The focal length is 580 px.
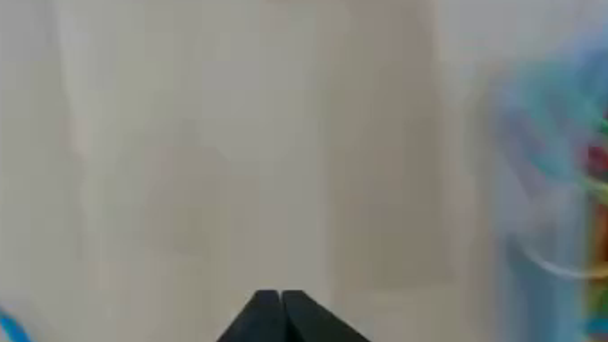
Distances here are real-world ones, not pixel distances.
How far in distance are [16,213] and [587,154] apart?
0.207m

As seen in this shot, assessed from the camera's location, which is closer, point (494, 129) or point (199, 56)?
point (199, 56)

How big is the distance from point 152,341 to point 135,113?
86 millimetres

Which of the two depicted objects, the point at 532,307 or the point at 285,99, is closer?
the point at 285,99

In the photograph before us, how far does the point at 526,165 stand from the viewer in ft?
0.788

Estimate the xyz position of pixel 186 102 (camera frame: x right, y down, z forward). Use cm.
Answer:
(-4.4, -2.5, 21.3)

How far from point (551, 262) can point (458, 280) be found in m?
0.035

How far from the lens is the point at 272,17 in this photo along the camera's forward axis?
219mm

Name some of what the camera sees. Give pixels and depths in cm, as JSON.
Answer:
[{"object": "bin", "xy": [560, 230], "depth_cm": 23.8}]

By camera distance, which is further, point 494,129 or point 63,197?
point 494,129

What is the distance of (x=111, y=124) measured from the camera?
207mm

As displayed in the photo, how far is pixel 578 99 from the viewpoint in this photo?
0.230 metres

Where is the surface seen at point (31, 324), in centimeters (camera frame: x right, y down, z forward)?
(-10.3, 5.8, 20.2)

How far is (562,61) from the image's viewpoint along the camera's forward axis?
9.54 inches

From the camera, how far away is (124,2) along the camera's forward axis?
20.7 centimetres

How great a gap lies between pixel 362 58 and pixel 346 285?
8.6 cm

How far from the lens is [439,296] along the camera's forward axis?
23.5 cm

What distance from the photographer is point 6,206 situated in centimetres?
20.0
